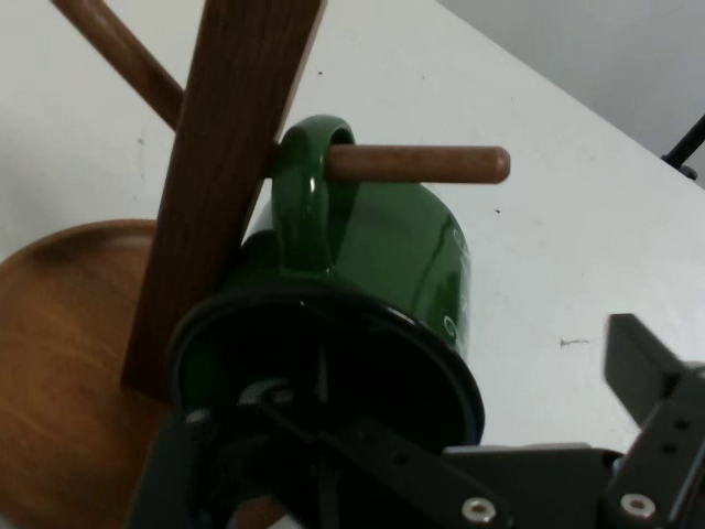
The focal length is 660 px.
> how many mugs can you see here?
there's just one mug.
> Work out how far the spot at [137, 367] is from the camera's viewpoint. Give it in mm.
239
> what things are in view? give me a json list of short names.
["green mug", "wooden mug stand", "white table", "black gripper"]
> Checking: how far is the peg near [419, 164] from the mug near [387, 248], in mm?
30
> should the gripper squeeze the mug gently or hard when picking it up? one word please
gently
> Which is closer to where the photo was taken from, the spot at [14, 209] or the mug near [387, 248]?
mug near [387, 248]
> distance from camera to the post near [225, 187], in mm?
170
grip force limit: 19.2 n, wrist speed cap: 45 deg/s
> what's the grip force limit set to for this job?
the grip force limit is 19.2 n.
